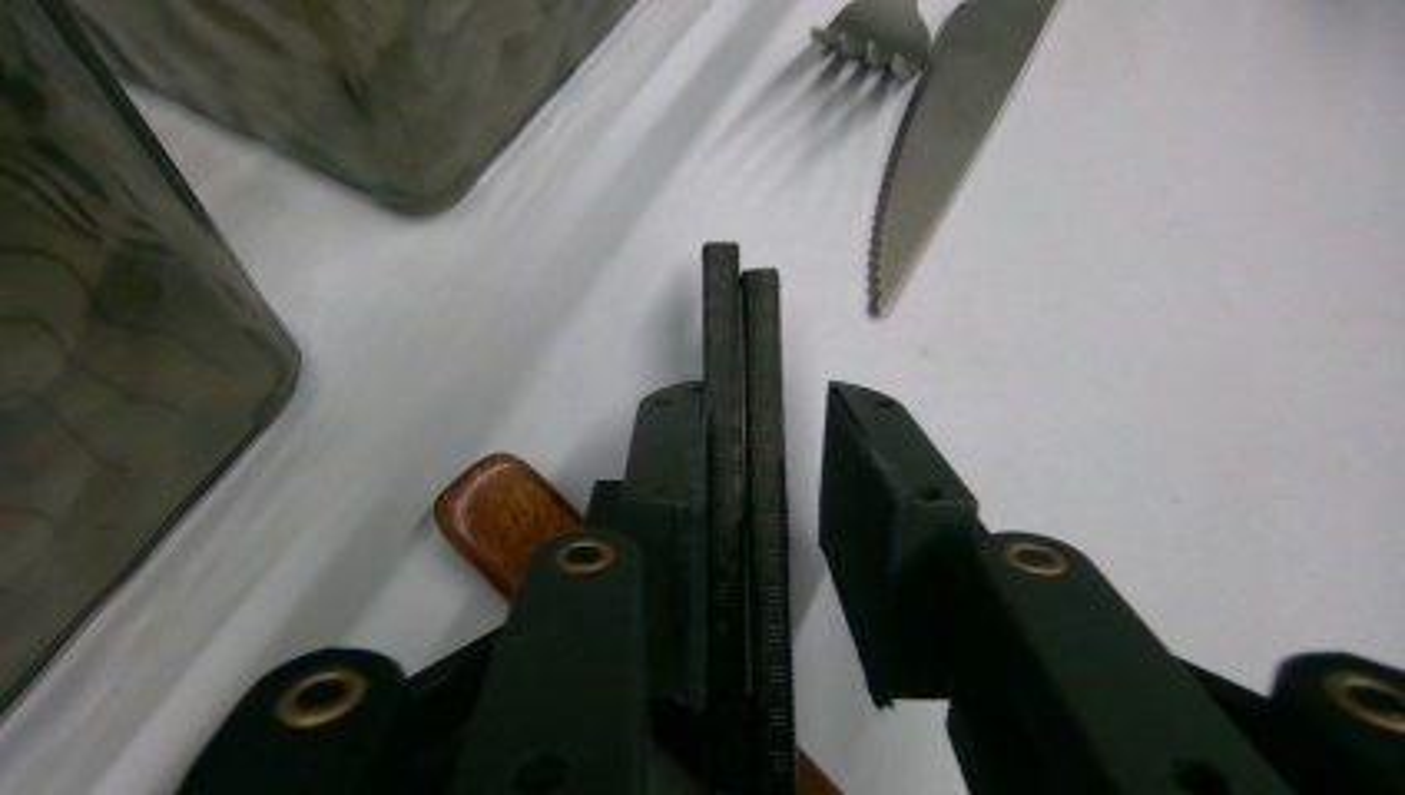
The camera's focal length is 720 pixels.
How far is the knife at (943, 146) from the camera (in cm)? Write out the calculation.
Real size ≈ 1.8 cm
Edges: (901, 124), (971, 161)
Apparent size = √((971 − 901)² + (161 − 124)²) = 79 px
Depth = focal length × real size ÷ apparent size = 720 × 1.8 ÷ 79 = 16.4 cm
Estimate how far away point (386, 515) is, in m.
0.11
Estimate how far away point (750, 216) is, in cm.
14.5
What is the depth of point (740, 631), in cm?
8.5
